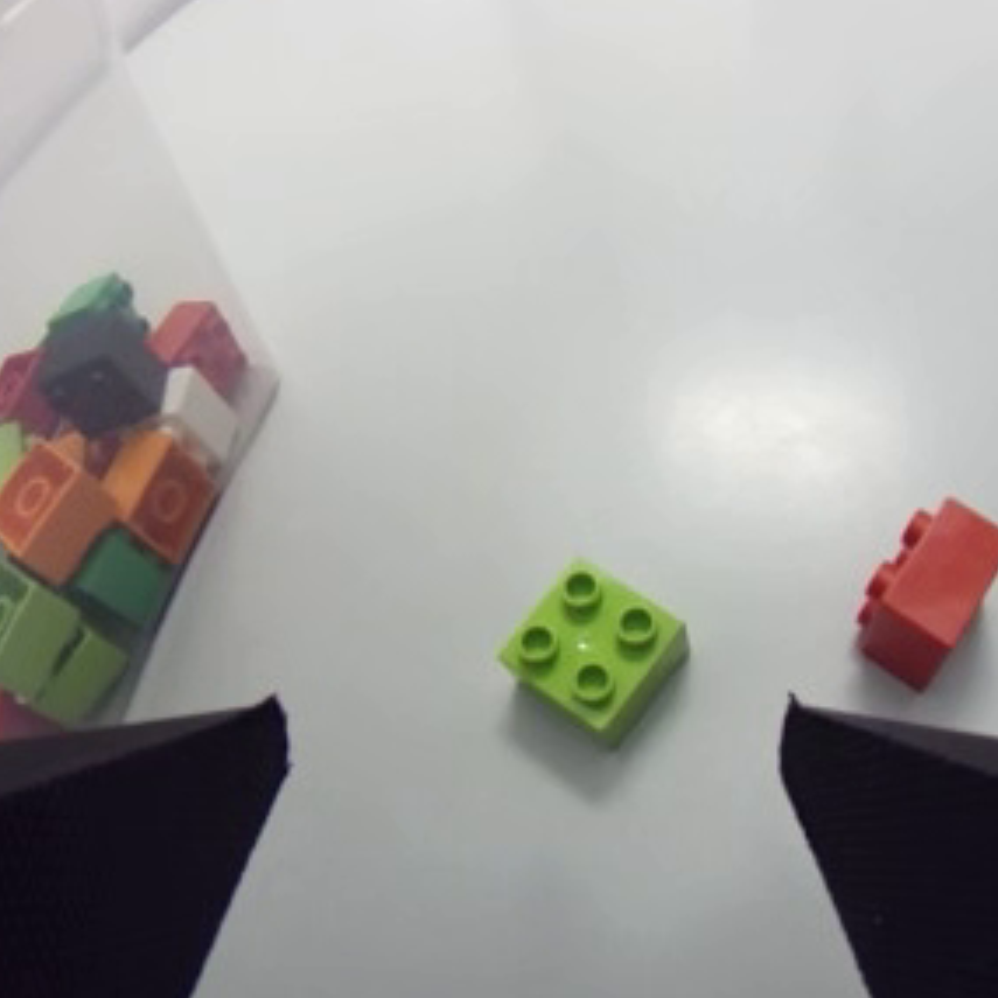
width of the green brick near column 600, row 649:
3 cm
estimated depth of the green brick near column 600, row 649:
18 cm
the red brick near column 936, row 593 depth estimate:
15 cm
